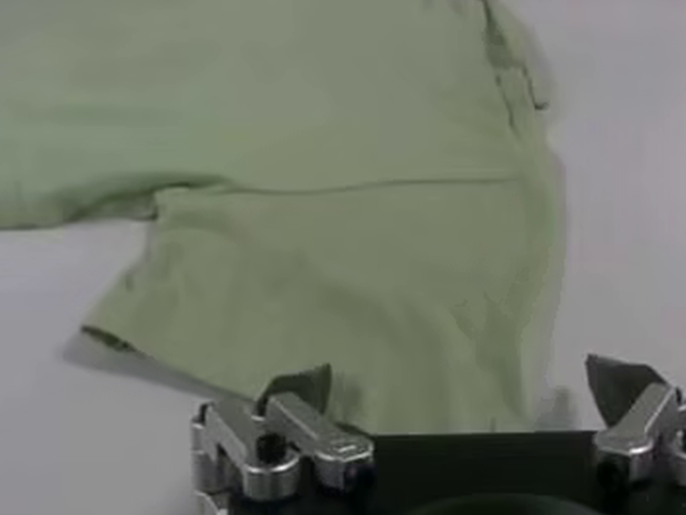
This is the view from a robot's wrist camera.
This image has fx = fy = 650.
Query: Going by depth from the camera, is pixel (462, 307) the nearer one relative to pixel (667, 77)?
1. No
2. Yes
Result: 2.
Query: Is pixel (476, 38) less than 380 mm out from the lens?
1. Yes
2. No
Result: 2.
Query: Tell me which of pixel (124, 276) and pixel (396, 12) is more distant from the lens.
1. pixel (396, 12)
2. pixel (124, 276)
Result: 1.
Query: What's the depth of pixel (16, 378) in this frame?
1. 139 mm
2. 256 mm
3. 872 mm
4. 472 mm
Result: 2.
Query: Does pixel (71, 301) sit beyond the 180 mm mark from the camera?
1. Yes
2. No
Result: 1.
